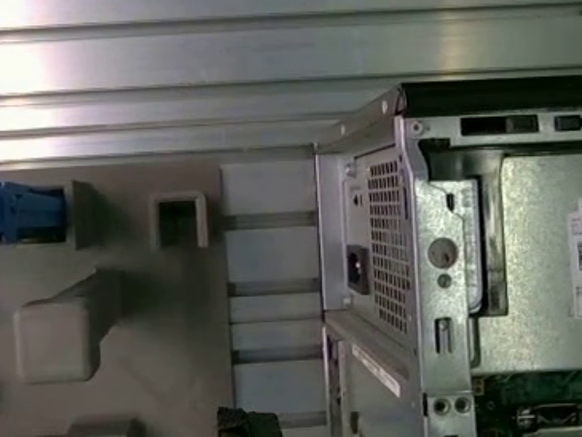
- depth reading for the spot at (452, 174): 21.5 cm
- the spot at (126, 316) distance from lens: 36.2 cm
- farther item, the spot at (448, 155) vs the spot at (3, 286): the spot at (3, 286)
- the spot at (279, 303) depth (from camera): 37.9 cm
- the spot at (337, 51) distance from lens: 38.3 cm
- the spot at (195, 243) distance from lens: 36.7 cm
